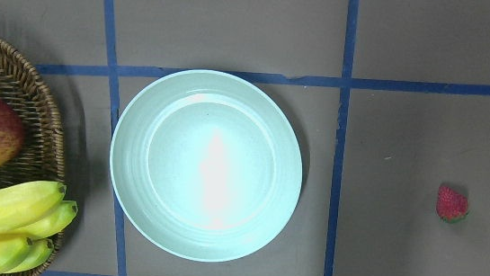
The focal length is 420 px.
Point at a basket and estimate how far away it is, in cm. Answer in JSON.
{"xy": [17, 84], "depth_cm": 43.1}
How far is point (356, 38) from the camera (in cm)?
40.9
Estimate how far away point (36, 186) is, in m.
0.373
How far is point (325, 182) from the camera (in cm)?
44.9
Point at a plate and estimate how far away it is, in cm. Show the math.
Pixel: (207, 164)
Edges: (110, 165), (301, 165)
Size in pixels = 301 - 110 = 191 px
Physical size ≈ 19.5 cm
Depth = focal length × physical size / size in pixels = 420 × 19.5 / 191 = 42.9 cm
